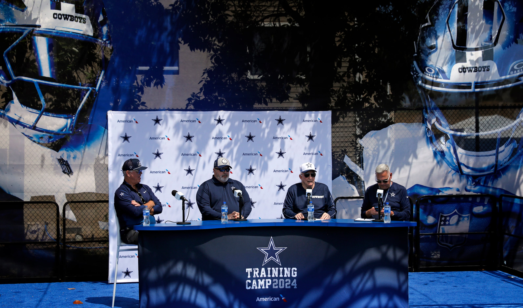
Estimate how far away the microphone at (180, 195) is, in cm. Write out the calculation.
Opposite edges: (171, 191), (187, 200)
Real size across the line of sight ≈ 20.5 cm
Size in the image = sqrt((187 - 171)^2 + (200 - 191)^2) = 18 px
Focal length ≈ 430 px
Depth = focal length * real size / size in the image = 430 * 20.5 / 18 = 489.7 cm
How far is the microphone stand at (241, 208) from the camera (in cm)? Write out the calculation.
Opposite edges: (240, 192), (240, 221)
Real size across the line of sight ≈ 33.4 cm
Size in the image = 221 - 192 = 29 px
Depth = focal length * real size / size in the image = 430 * 33.4 / 29 = 495.2 cm
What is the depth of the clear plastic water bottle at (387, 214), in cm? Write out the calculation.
Opposite edges: (387, 202), (387, 222)
Real size across the line of sight ≈ 23.4 cm
Size in the image = 222 - 202 = 20 px
Depth = focal length * real size / size in the image = 430 * 23.4 / 20 = 503.1 cm
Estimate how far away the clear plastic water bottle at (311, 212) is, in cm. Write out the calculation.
Opposite edges: (311, 201), (311, 221)
Real size across the line of sight ≈ 22.9 cm
Size in the image = 221 - 201 = 20 px
Depth = focal length * real size / size in the image = 430 * 22.9 / 20 = 492.4 cm
